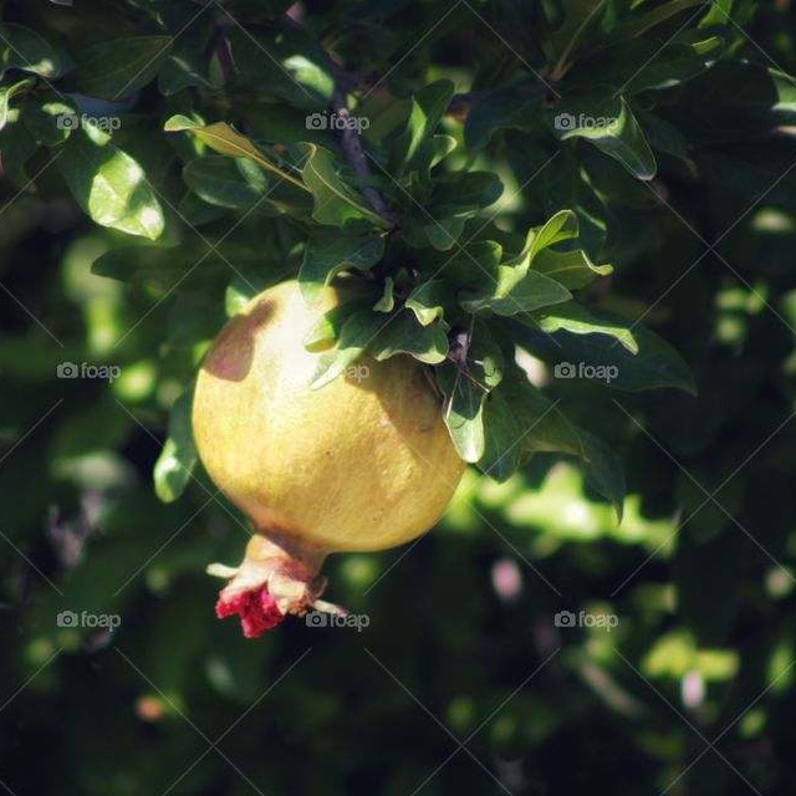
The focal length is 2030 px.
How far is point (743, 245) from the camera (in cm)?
76.1
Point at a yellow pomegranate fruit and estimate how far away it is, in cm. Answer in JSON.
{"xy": [312, 455], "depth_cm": 57.4}
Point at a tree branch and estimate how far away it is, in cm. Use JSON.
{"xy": [357, 153], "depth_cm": 61.2}
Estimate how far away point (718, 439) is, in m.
0.746
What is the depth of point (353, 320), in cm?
57.7
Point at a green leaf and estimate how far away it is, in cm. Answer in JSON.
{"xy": [611, 357], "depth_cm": 62.3}
